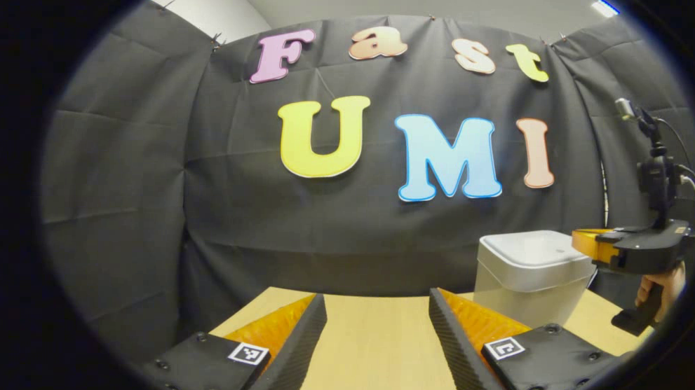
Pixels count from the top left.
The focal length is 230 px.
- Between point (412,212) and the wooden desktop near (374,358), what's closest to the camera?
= wooden desktop near (374,358)
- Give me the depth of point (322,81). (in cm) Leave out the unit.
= 76.7
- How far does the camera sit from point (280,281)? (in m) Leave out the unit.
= 0.786
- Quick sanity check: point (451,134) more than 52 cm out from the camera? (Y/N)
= Y
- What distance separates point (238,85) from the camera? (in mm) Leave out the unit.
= 828
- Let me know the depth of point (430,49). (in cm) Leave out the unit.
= 69.2
